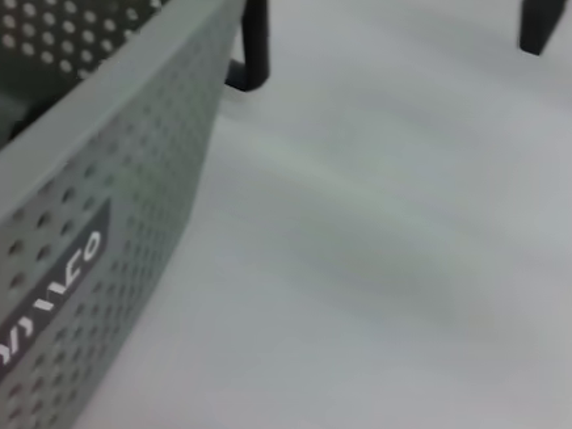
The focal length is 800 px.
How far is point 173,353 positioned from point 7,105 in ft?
0.533

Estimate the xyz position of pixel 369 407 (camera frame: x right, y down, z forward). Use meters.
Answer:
(0.033, 0.076, 0.313)

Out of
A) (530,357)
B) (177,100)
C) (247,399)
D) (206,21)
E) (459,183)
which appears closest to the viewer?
(206,21)

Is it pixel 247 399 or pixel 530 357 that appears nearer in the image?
pixel 247 399

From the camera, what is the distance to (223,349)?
316 millimetres

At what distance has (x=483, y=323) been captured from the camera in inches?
14.34

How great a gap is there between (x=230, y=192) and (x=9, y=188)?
0.245 meters

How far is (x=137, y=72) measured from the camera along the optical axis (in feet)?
0.588

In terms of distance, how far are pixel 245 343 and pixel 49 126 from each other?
18.0 centimetres

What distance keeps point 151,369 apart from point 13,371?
0.370 feet

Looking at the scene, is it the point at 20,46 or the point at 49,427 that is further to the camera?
the point at 20,46

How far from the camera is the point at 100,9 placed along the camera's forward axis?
1.159ft

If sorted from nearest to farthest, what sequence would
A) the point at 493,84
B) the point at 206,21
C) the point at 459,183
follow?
the point at 206,21 → the point at 459,183 → the point at 493,84

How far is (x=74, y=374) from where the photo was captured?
0.792 feet

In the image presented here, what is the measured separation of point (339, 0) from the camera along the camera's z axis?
57.1cm

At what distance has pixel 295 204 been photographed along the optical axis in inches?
15.49

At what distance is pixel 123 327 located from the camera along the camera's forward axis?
0.285 metres

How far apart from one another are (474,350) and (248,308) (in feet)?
0.332

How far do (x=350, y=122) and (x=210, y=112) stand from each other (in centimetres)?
17.3

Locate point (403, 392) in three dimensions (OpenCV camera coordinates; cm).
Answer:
(4.7, 7.2, 32.3)

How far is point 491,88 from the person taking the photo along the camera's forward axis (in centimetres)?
53.2

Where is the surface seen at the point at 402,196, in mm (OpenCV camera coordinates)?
(61, -10, 420)

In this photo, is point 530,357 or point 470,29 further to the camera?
point 470,29
